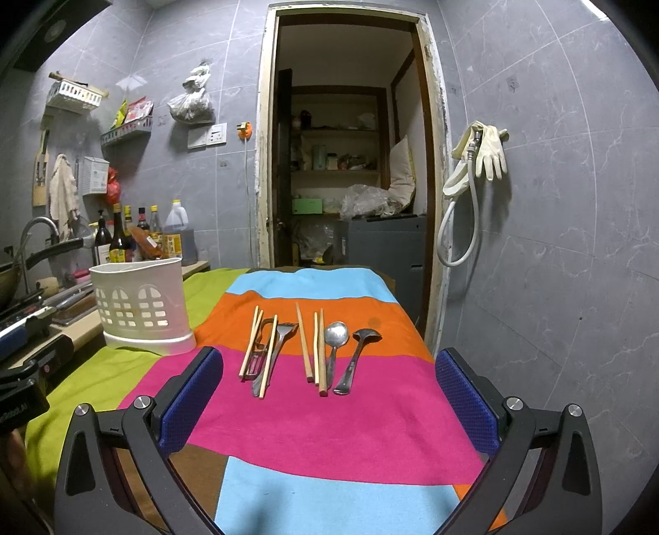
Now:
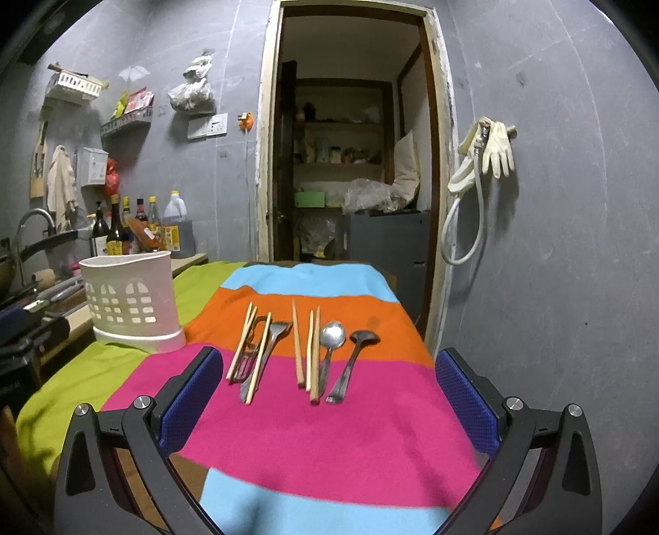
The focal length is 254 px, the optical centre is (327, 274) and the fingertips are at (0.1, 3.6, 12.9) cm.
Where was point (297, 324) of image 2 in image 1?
[302, 325]
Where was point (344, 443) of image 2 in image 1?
[352, 430]
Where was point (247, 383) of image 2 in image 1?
[259, 379]
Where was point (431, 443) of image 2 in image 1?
[433, 429]
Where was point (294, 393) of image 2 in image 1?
[303, 387]
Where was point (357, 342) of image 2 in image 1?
[360, 340]
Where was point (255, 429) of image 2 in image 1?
[269, 420]
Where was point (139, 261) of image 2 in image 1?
[150, 267]
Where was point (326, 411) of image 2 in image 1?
[334, 402]
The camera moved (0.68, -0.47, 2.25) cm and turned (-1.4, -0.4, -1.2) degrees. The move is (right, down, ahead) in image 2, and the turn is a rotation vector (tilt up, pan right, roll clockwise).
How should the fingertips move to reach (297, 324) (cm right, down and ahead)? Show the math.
Same point in image 1: (302, 325)
Lens distortion: small
With the camera's turn undone = (302, 325) rotated by (1.4, 0.4, 1.2) degrees = (303, 318)
Parallax in x = 303 - 297 = 6 px, too small to triangulate
Depth ≈ 36.2 cm
Right of the camera = (x - centre x) × depth / focal length = (297 - 327) × 36.2 / 254 = -4.3 cm
Down from the camera = (y - centre y) × depth / focal length = (324 - 274) × 36.2 / 254 = 7.1 cm
Offset = (right, down, depth) - fingertips = (-4.3, 7.1, 36.2) - (0.1, 3.6, 12.9) = (-4.4, 3.5, 23.3) cm
Between the fingers? no
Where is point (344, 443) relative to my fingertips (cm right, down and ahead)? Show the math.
Same point in image 1: (352, 430)
Lens distortion: too large to triangulate
Depth ≈ 16.8 cm
Right of the camera ≈ 1.4 cm
Down from the camera ≈ 13.4 cm
Offset = (right, down, depth) - fingertips = (1.4, 13.4, 16.8) - (0.1, 3.6, 12.9) = (1.3, 9.8, 3.9) cm
Between the fingers? no
